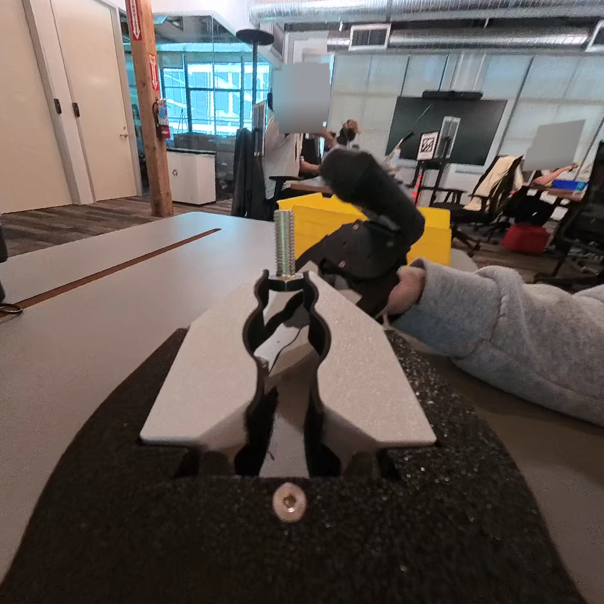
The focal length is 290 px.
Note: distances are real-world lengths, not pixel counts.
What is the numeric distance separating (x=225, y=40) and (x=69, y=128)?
2593 mm

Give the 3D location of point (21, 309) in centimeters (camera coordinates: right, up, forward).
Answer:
(-30.8, -0.7, 29.9)

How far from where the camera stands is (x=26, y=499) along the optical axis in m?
0.147

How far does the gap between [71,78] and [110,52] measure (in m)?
0.815

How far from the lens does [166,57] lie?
4388mm

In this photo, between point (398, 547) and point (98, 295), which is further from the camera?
point (98, 295)

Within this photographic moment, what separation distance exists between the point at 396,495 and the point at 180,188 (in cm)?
500.5

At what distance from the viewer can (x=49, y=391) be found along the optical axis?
0.210 metres

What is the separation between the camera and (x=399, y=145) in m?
4.017

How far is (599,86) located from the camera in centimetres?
514.9

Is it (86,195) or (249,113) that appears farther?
(249,113)

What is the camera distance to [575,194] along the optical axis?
3204mm

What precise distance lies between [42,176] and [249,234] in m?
4.170

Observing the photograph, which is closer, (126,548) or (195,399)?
(126,548)

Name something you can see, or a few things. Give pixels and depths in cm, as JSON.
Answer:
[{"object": "bolt", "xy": [284, 241], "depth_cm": 13.0}, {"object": "yellow bin", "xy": [318, 218], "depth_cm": 48.5}, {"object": "grey sleeve", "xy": [519, 326], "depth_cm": 26.7}]

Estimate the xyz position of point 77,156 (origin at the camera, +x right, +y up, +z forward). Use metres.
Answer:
(-2.929, 1.890, 3.575)

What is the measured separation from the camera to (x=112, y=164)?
4134mm

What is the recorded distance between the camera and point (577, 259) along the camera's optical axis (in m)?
3.393
